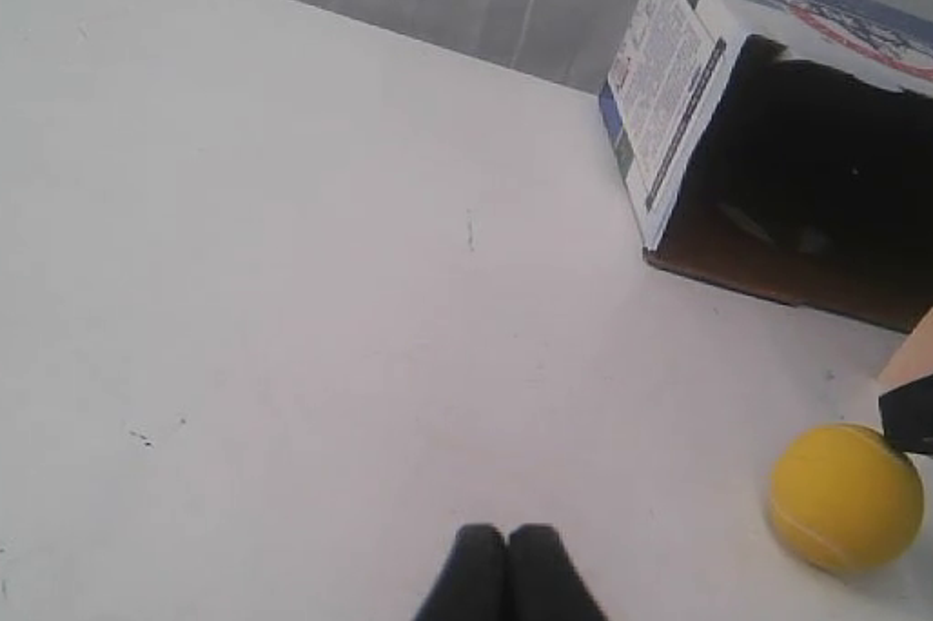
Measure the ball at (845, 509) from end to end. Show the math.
Real span ≈ 5.7 cm
Edge pixels: (845, 425), (845, 571)
Span in pixels = 571 − 425 = 146 px
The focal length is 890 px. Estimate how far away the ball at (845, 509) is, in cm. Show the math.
Depth = focal length × real span ÷ span in pixels = 890 × 5.7 ÷ 146 = 34.7 cm
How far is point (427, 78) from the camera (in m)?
0.640
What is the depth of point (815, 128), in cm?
48.5
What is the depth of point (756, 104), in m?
0.474
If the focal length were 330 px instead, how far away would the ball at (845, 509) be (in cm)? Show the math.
Depth = focal length × real span ÷ span in pixels = 330 × 5.7 ÷ 146 = 12.9 cm
